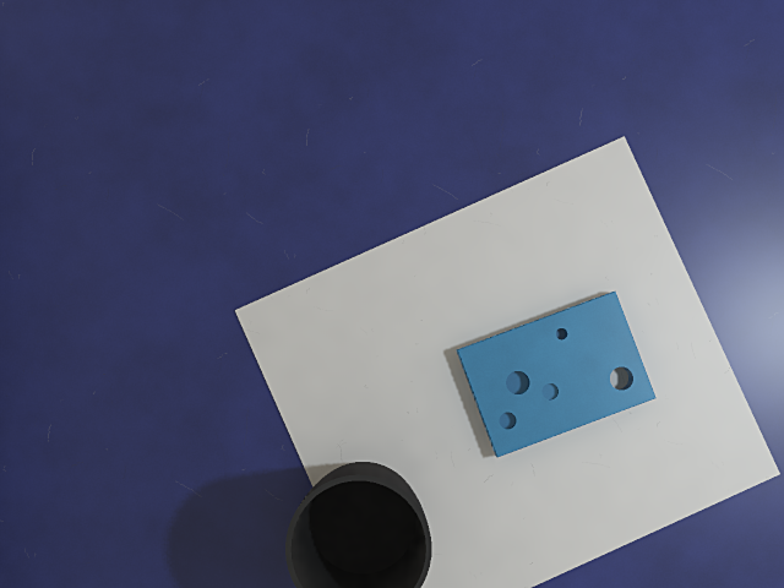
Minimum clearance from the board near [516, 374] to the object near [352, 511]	0.056m
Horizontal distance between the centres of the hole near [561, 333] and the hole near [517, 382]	0.041m
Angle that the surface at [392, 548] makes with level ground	0°
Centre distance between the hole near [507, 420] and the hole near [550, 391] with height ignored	0.032m
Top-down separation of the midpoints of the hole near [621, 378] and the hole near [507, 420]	0.077m
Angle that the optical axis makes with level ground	87°
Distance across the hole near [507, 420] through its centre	0.011m
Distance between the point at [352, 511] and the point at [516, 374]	0.136m
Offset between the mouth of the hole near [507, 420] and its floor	0.006m
